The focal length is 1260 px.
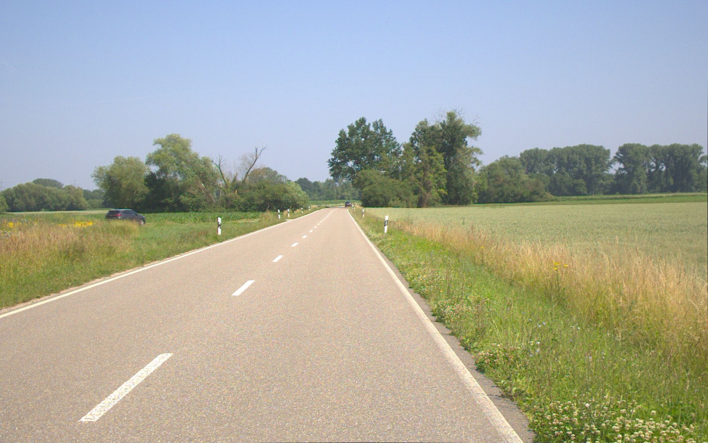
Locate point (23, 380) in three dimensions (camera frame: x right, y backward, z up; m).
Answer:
(-2.84, -10.93, -1.40)

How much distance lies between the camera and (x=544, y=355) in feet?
30.6

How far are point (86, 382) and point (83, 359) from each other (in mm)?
1642

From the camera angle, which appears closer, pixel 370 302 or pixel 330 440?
pixel 330 440

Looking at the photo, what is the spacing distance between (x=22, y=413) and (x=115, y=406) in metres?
0.68

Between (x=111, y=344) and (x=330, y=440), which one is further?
(x=111, y=344)

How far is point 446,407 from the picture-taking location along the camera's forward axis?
9513mm

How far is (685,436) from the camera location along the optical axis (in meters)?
7.24

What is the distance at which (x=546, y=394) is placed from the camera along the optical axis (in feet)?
32.4

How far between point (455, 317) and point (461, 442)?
7806mm

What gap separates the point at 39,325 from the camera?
1567 centimetres

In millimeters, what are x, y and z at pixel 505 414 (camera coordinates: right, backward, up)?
(1114, -9177, -1421)

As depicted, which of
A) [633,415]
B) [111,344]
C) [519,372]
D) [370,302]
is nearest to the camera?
[633,415]

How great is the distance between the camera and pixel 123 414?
9.04 m

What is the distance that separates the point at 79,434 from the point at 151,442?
1.74 ft

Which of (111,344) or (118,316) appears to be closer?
(111,344)

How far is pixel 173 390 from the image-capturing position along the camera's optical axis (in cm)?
1032

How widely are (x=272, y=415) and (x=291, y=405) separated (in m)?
0.40

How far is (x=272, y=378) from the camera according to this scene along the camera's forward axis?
432 inches

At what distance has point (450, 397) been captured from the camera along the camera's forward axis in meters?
9.99

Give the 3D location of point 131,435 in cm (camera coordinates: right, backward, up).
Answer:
(-144, -825, -141)

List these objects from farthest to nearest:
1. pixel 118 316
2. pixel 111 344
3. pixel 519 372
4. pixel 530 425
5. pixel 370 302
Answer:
pixel 370 302, pixel 118 316, pixel 111 344, pixel 519 372, pixel 530 425

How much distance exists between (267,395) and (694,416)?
364 centimetres
